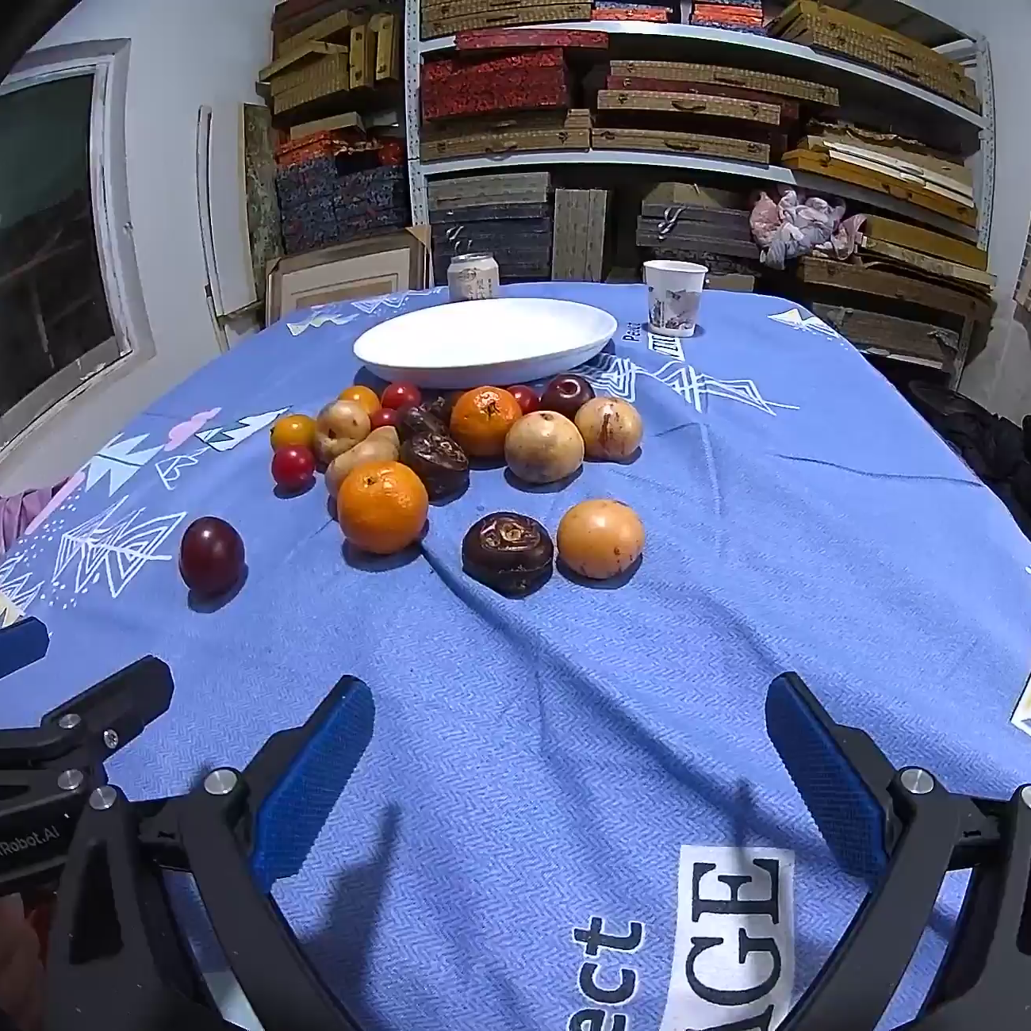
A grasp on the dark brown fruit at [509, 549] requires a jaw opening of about 42 mm.
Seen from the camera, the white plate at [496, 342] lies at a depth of 481 mm.
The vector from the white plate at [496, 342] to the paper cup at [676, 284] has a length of 208 mm.
